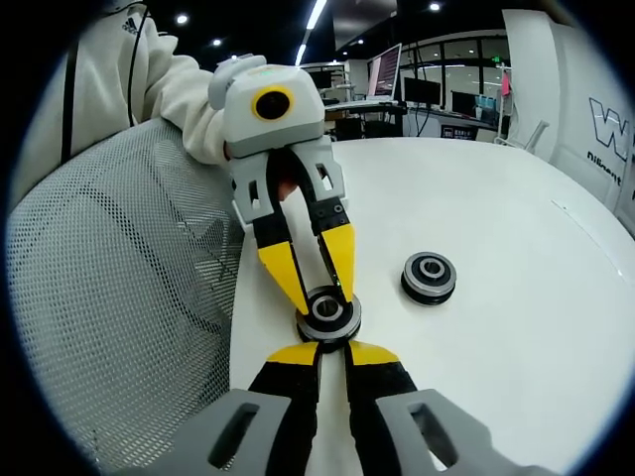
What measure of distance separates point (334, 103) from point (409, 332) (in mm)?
960

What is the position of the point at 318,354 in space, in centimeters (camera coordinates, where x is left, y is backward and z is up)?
(0.4, -9.8, -5.8)

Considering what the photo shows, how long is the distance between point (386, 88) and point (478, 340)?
827 millimetres

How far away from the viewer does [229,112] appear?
0.112m

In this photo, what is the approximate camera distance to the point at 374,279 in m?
0.164

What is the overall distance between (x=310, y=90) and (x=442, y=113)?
2280 mm

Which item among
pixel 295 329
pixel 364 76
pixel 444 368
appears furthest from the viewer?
pixel 364 76

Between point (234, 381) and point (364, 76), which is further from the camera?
point (364, 76)

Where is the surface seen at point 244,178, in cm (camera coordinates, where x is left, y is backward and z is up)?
(6.3, -14.6, 4.9)

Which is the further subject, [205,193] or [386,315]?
[205,193]

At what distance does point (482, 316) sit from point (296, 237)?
191 millimetres

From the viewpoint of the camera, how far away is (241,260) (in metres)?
0.201

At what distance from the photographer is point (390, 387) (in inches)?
2.43

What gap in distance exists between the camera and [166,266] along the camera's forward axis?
0.145m

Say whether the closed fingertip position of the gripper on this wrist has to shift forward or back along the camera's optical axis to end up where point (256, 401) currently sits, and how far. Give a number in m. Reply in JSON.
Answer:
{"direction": "back", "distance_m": 0.074}

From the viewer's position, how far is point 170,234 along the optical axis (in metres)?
0.161

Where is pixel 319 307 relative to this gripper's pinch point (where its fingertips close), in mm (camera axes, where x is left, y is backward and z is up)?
(8, -3, 21)

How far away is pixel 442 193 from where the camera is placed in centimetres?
26.7

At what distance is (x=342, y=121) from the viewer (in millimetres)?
3225

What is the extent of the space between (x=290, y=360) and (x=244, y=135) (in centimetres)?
14.7

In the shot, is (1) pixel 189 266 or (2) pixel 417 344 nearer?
(2) pixel 417 344

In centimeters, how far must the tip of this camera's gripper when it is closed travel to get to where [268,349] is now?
4.5

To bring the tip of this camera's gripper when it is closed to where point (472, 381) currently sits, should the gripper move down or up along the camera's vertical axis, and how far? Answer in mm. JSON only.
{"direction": "down", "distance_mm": 24}

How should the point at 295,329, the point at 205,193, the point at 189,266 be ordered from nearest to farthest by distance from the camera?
the point at 295,329 < the point at 189,266 < the point at 205,193

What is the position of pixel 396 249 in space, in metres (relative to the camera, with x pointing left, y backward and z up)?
(-0.065, -0.189, -0.006)

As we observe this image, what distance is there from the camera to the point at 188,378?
10.5cm

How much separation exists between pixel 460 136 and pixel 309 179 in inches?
91.26
